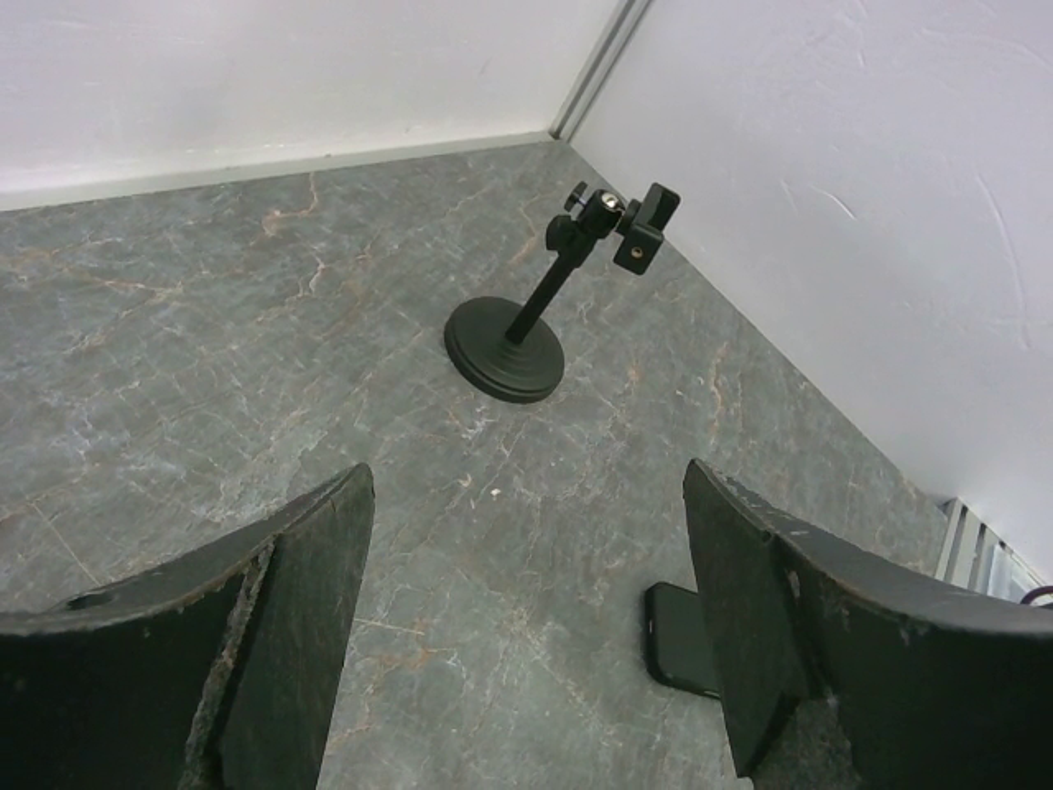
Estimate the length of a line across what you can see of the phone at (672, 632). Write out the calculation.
Physical span ≈ 7.6 cm
Opposite edges: (661, 582), (686, 690)
Span in the image = √((686 − 661)² + (690 − 582)²) = 111 px
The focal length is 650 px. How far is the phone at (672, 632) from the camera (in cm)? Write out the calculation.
Distance from the camera = focal length × physical span / span in the image = 650 × 7.6 / 111 = 44.5 cm
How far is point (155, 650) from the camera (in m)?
0.064
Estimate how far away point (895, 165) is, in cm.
71.2
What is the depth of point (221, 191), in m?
0.536
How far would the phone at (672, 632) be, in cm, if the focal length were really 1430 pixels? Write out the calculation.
Distance from the camera = focal length × physical span / span in the image = 1430 × 7.6 / 111 = 97.9 cm
